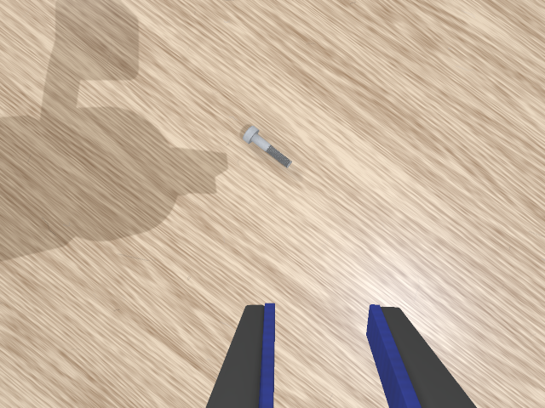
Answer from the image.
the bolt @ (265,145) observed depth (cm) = 24.4
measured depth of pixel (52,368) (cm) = 25.7
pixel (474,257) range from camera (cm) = 24.5
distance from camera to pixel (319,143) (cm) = 25.1
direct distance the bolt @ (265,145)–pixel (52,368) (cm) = 20.8
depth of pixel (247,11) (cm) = 25.5
